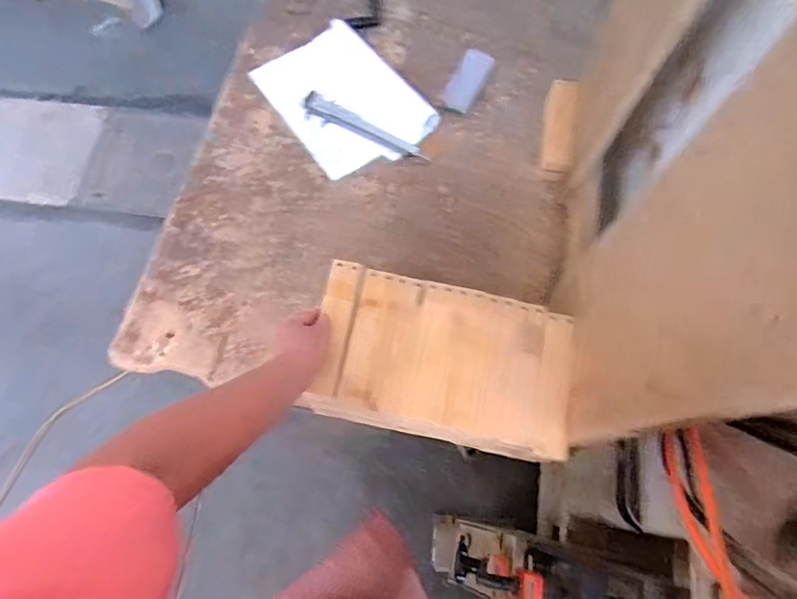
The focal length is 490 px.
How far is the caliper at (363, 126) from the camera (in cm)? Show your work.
Edges: (306, 95), (426, 160)
Physical span ≈ 25.3 cm
Span in pixels = √((426 − 306)² + (160 − 95)²) = 136 px
Depth = focal length × physical span ÷ span in pixels = 490 × 25.3 ÷ 136 = 91.2 cm
